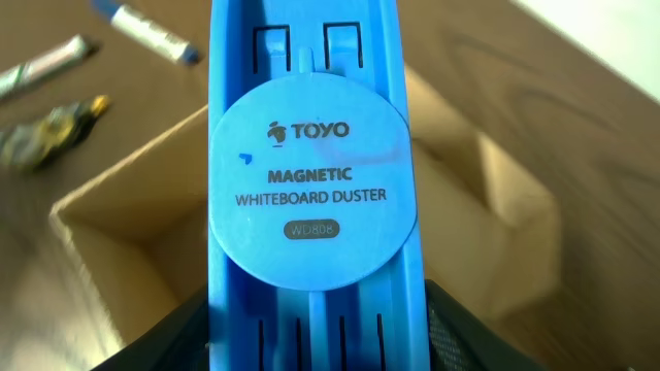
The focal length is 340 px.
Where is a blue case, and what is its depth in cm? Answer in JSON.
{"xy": [317, 302], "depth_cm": 7.7}
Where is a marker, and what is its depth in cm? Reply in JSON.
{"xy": [140, 29], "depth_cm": 34.0}
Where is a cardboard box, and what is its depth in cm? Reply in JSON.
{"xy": [129, 221], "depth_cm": 23.2}
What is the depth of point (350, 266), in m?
0.073
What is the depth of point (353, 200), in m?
0.076
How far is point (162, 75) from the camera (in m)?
0.332
